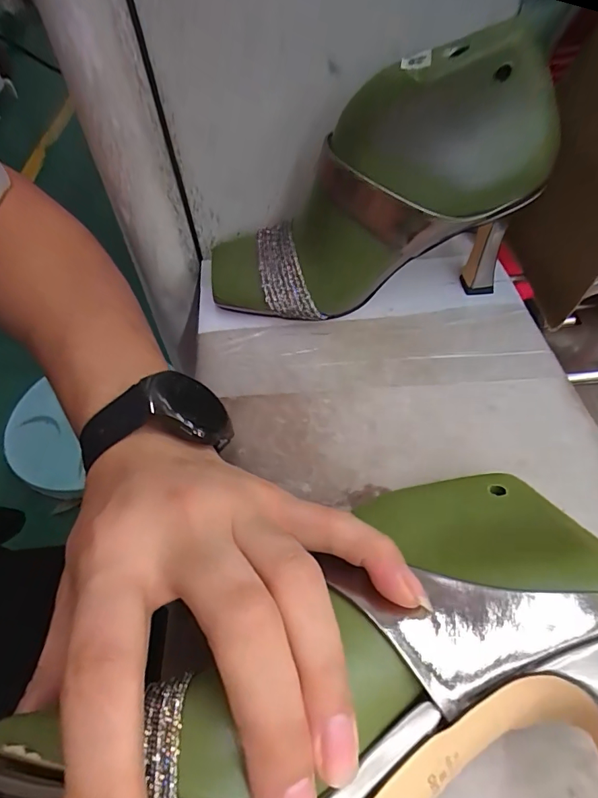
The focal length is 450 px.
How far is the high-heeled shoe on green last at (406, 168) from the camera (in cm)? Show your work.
Edges: (212, 286), (551, 78)
Physical size ≈ 25.9 cm
Size in the image = √((551 − 212)² + (286 − 78)²) = 398 px
Depth = focal length × physical size ÷ size in the image = 450 × 25.9 ÷ 398 = 29.3 cm
